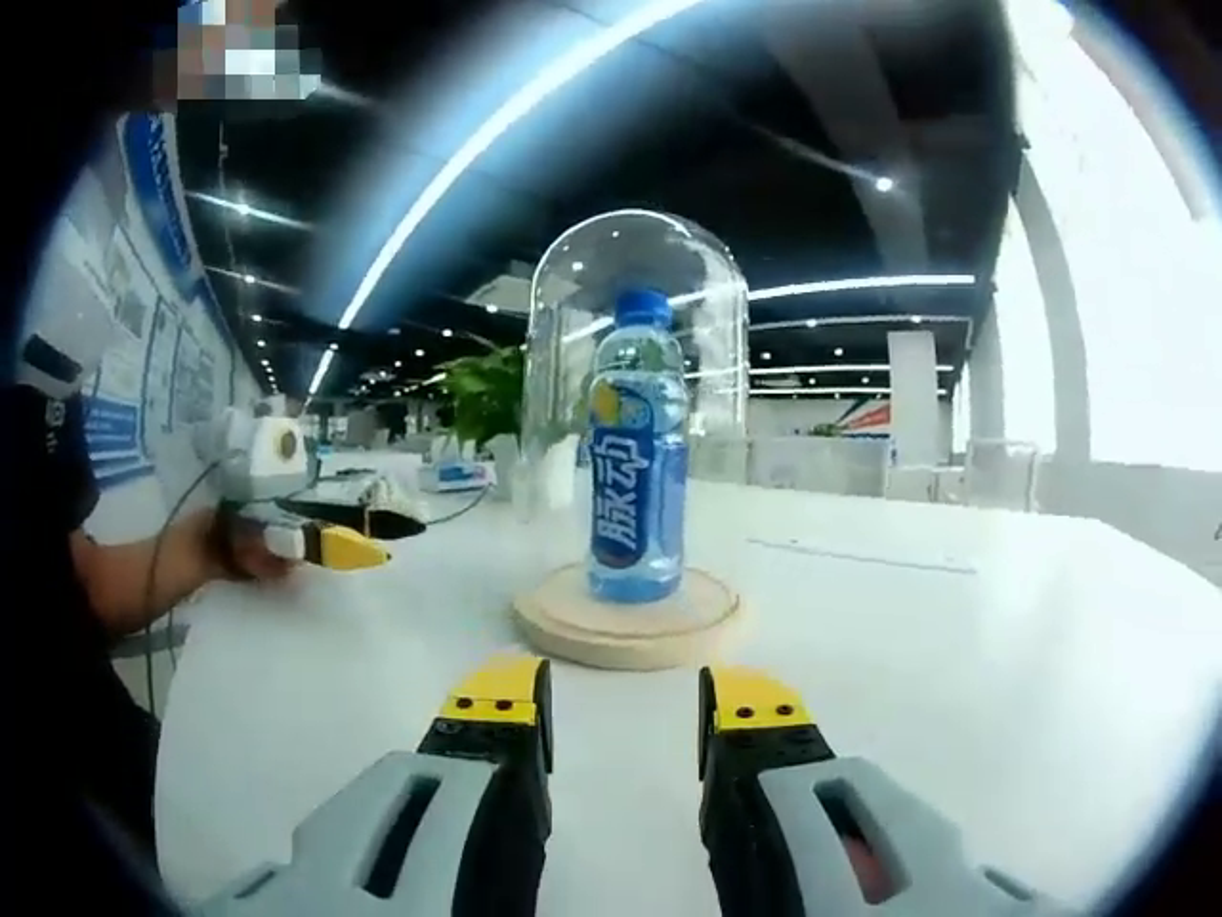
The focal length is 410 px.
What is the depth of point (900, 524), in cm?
56.4
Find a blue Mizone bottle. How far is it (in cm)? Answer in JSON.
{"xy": [638, 392], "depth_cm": 24.1}
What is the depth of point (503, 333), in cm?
485.0
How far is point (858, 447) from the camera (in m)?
1.056
